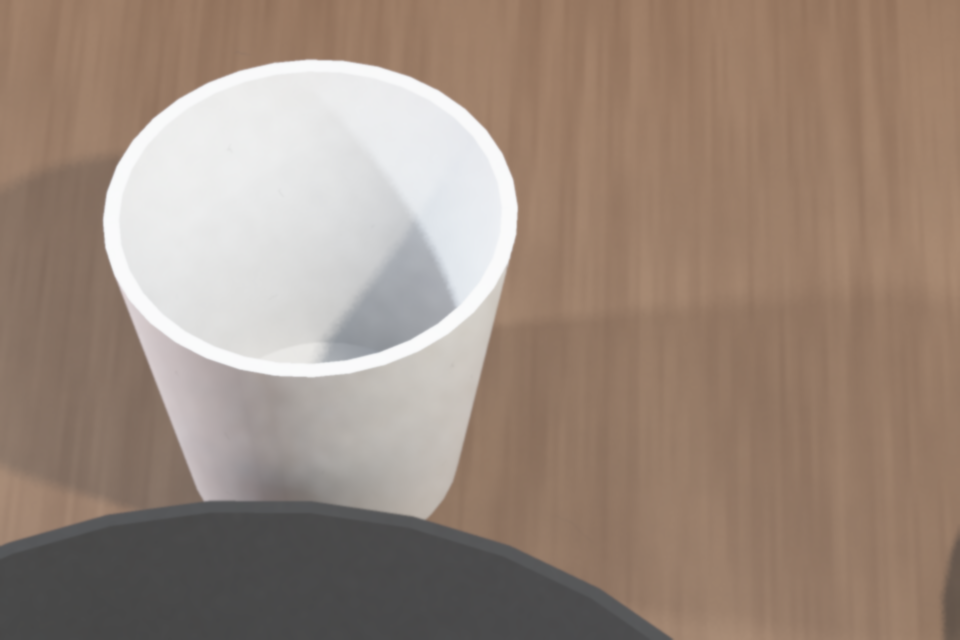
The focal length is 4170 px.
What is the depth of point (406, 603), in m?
0.849
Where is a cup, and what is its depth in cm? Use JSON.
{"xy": [315, 272], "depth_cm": 91.2}
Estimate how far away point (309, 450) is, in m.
0.851
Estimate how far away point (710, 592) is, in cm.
88.7
